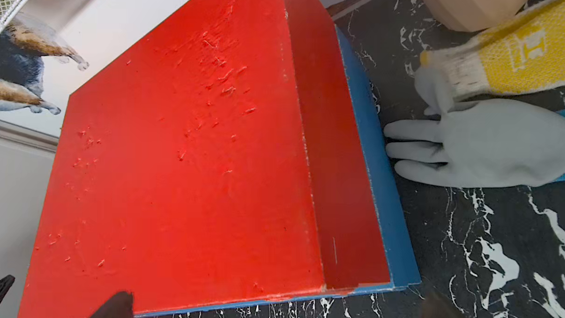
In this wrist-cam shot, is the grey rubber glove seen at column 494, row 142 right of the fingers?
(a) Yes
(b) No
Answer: a
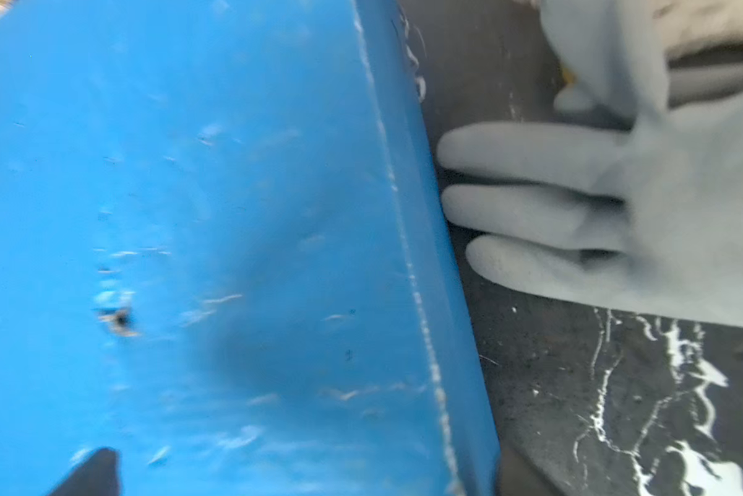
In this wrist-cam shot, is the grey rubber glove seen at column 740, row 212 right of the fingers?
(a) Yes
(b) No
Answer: a
